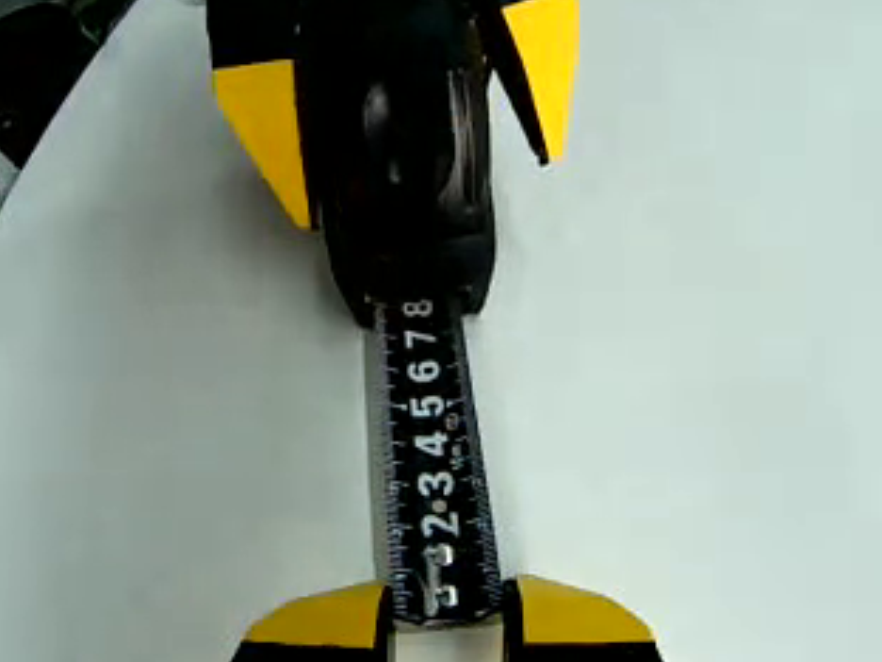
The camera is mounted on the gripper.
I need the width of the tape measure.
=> roughly 0.9 inches
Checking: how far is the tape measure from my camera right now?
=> roughly 5.1 inches
